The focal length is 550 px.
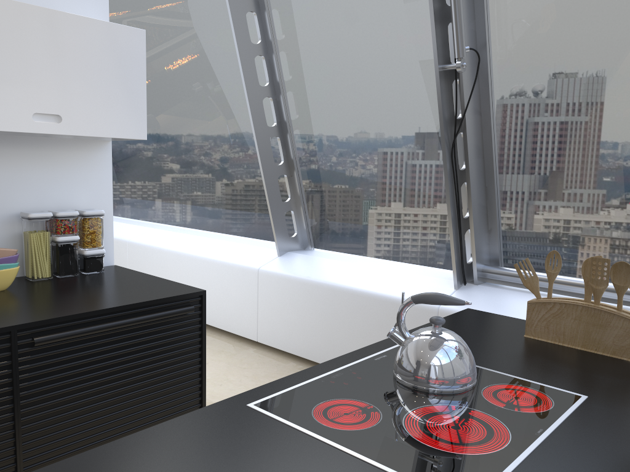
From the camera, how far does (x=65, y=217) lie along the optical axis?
257 cm

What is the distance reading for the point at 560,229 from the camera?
9.98ft

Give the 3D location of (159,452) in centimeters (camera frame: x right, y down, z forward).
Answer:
(-30, 42, 106)

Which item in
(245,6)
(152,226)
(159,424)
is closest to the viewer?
(159,424)

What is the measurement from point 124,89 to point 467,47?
1702mm

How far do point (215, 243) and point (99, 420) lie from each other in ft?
9.28

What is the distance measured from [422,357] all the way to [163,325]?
1.27m

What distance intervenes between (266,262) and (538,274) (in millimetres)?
1999

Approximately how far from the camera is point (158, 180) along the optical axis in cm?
568

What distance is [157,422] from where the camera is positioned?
231 centimetres

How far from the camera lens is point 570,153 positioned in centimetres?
286

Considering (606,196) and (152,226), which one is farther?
(152,226)

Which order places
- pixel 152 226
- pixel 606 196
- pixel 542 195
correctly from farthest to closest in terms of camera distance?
pixel 152 226 > pixel 542 195 > pixel 606 196

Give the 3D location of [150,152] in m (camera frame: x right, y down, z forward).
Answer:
(-1.68, -0.86, 5.58)

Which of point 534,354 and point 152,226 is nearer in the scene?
point 534,354

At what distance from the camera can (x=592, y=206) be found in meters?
2.88

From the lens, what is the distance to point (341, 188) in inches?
158

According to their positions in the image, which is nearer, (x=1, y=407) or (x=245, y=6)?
(x=1, y=407)

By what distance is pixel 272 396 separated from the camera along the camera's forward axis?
132 cm

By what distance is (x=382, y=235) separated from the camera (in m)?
3.92

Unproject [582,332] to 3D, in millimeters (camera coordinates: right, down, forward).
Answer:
(853, 308, 1736)

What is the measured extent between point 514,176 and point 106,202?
2.25 meters

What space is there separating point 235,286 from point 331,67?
1838 millimetres
